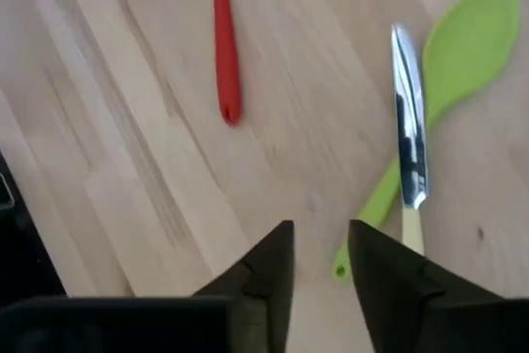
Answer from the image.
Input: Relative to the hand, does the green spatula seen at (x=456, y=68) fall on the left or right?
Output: right
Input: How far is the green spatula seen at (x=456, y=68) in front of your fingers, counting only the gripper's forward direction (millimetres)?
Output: 97
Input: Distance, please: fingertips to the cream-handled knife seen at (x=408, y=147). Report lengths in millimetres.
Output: 107
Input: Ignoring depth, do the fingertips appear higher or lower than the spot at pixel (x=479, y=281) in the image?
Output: higher
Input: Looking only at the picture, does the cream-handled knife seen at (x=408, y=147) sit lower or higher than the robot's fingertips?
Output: higher
